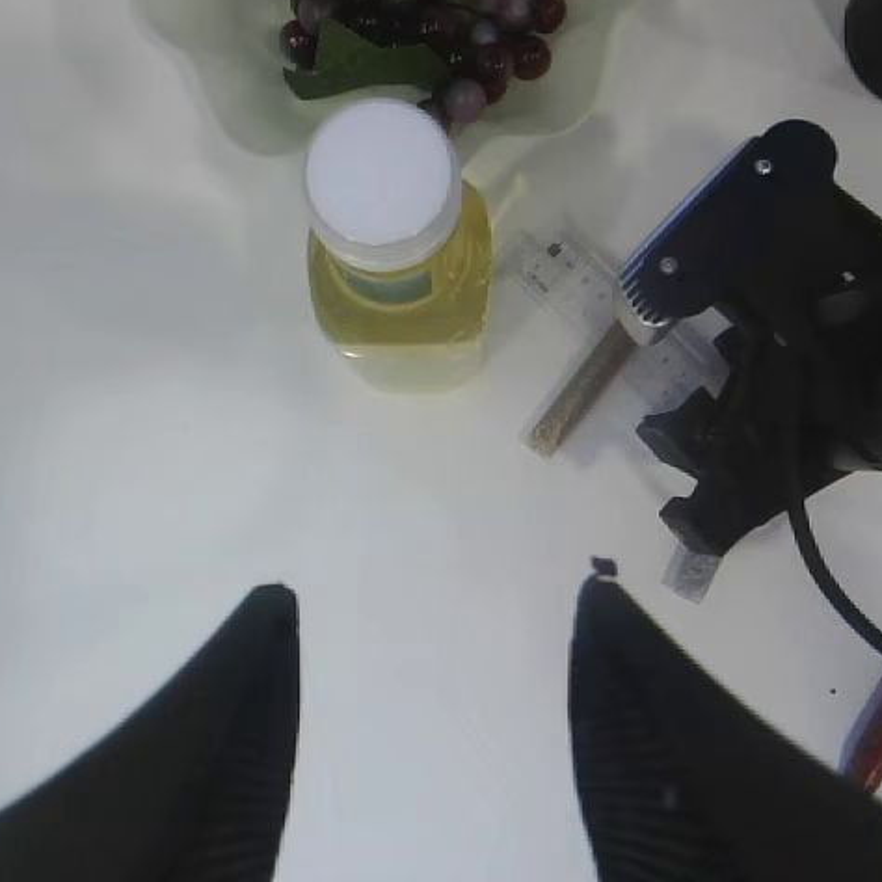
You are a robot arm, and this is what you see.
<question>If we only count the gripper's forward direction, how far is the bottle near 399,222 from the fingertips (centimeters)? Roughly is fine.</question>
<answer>~13 centimeters.</answer>
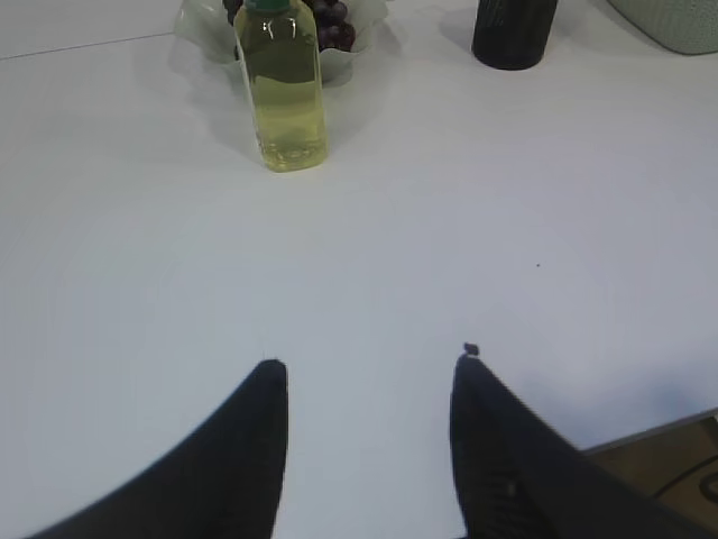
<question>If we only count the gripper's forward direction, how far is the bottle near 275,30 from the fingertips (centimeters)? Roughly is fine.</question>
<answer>~34 centimeters.</answer>
